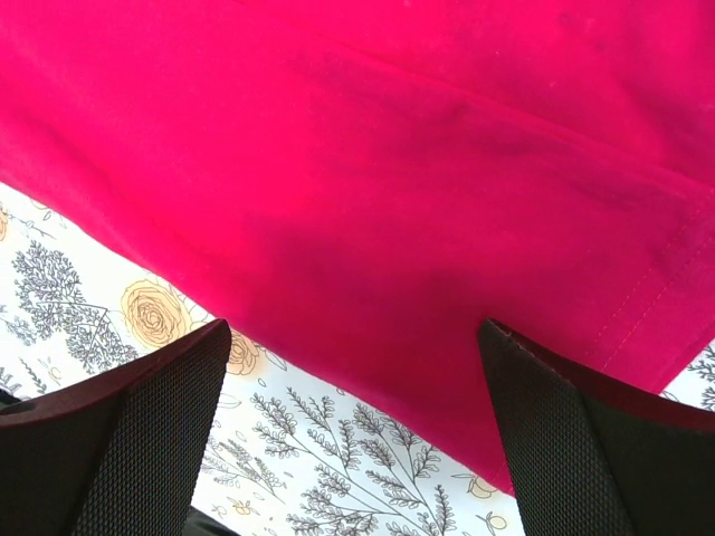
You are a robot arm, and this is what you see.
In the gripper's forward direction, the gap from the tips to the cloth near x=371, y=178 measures 0.038 meters.
